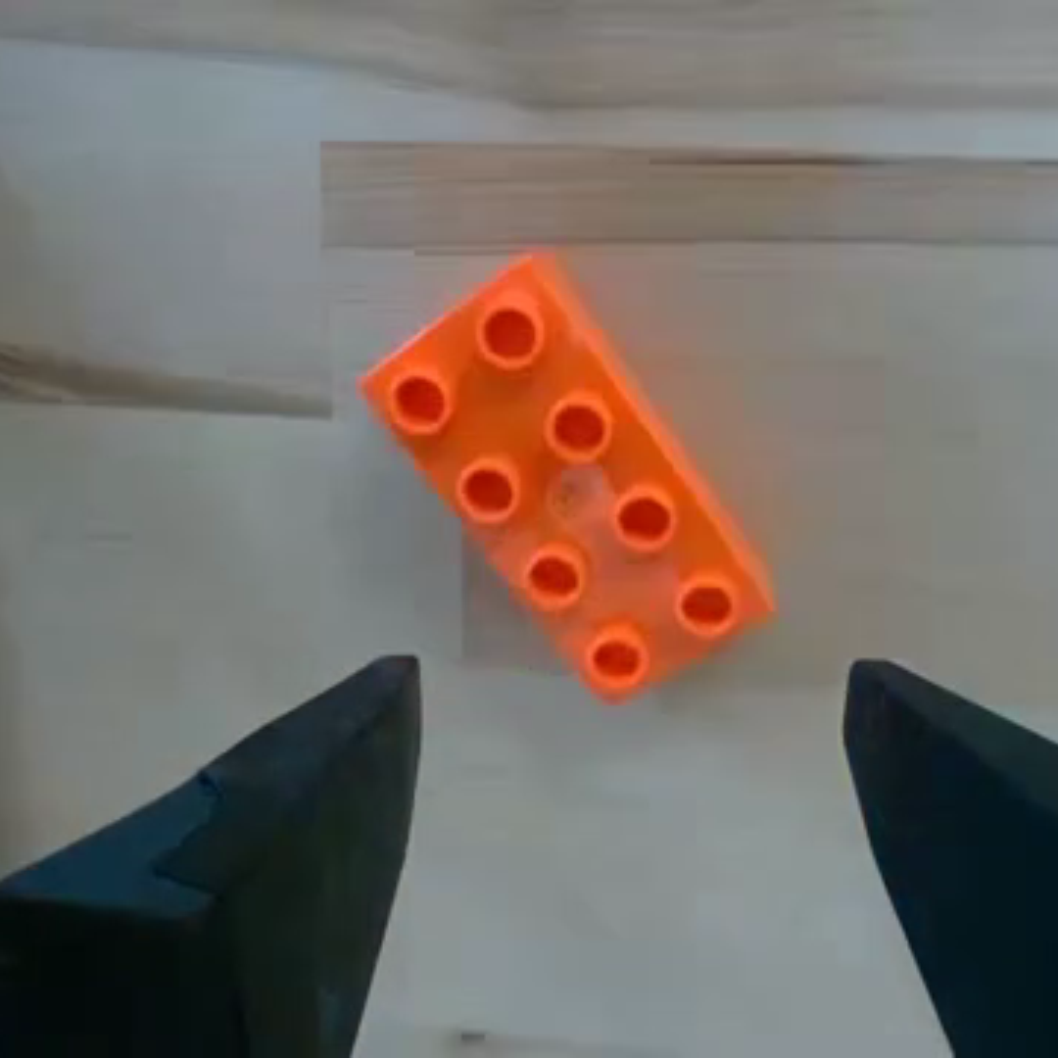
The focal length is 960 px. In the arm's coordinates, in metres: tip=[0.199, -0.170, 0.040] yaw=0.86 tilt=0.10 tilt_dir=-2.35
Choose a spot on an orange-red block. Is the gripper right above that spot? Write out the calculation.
Orange-red block: at (568, 515)
Going straight down, the gripper lands at: (653, 581)
Error right in the picture ≈ -0.013 m
Error up in the picture ≈ 0.010 m
Picture right, in the arm's axes = (cos(yaw), sin(yaw)) = (cos(0.86), sin(0.86)) = (0.652, 0.758)
Picture up, in the arm's axes = (-sin(yaw), cos(yaw)) = (-0.758, 0.652)
Move = error right · picture right + error up · picture up = -0.013 · (0.652, 0.758) + 0.010 · (-0.758, 0.652) = (-0.016, -0.003) m
Target = tip + move = (0.199, -0.170) + (-0.016, -0.003) = (0.183, -0.173) m
Length of the move = √((-0.016)² + (-0.003)²) = 0.016 m
Lined up (within 0.02 m)? 0.016 < 0.02, so yes
